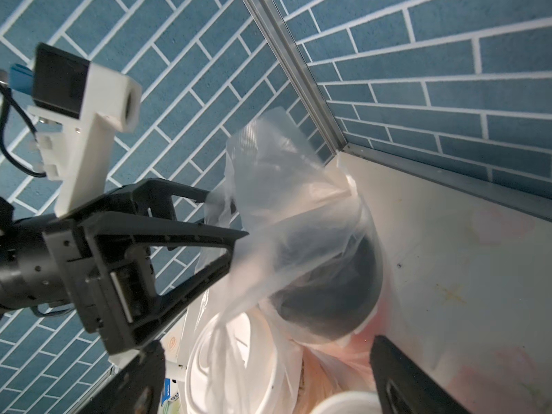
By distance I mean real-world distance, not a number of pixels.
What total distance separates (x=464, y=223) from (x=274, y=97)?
1.266 ft

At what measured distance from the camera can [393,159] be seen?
0.448 meters

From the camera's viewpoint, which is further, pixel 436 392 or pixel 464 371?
pixel 464 371

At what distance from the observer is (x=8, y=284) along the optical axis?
109 millimetres

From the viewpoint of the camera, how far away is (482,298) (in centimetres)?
25.1

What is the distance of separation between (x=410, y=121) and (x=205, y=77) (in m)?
0.353

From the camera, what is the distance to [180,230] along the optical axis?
12.1 centimetres

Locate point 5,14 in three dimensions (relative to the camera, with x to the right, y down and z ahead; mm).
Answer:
(-366, -242, 298)

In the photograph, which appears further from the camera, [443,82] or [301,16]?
[301,16]

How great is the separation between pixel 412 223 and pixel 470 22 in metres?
0.213

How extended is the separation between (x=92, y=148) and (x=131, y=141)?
347mm

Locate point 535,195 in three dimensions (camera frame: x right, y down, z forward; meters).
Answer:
(0.301, -0.013, 0.291)

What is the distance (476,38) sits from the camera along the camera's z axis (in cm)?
23.2

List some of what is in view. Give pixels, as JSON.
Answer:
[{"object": "white-lid cup", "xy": [214, 365]}]

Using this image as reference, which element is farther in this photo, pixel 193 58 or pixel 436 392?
pixel 193 58

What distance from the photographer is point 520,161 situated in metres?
0.285

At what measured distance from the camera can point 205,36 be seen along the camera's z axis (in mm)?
406

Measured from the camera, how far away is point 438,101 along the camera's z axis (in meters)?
0.310
